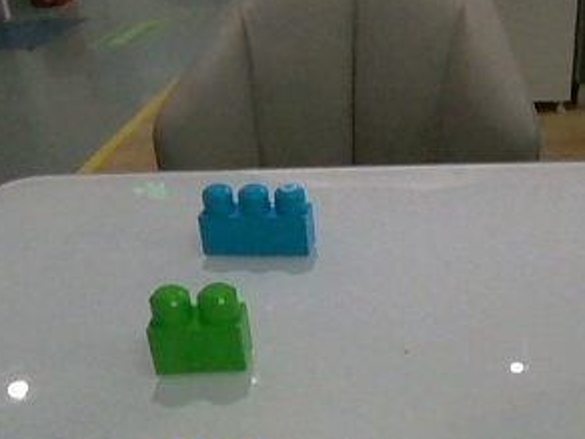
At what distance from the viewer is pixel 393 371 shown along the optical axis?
1.786 feet

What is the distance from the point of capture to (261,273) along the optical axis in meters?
0.690

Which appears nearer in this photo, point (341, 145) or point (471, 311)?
point (471, 311)

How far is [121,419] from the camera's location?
20.76 inches

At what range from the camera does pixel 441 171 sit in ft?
2.861

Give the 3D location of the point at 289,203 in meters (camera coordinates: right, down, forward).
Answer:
(-0.001, -0.013, 0.692)

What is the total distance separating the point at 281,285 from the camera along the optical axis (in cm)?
66.9

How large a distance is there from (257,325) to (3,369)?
18.2cm

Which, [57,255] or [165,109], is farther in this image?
[165,109]

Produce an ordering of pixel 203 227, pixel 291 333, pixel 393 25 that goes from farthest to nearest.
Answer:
pixel 393 25 > pixel 203 227 > pixel 291 333

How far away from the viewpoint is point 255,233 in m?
0.710

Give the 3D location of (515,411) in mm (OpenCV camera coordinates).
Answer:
(142, 123, 490)

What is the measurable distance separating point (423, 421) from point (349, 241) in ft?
0.872

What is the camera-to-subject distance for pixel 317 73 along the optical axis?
1071 mm

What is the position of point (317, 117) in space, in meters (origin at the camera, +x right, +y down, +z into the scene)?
(0.036, -0.134, 1.083)

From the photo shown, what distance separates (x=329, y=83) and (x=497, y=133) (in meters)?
0.242

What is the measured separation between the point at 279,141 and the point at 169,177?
0.750 feet

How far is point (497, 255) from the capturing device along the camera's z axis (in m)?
0.687

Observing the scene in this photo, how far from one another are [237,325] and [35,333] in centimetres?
18.6

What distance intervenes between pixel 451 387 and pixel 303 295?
0.556 ft

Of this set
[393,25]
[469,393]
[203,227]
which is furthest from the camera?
[393,25]

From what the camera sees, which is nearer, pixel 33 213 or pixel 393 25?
pixel 33 213

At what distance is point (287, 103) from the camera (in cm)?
108.5
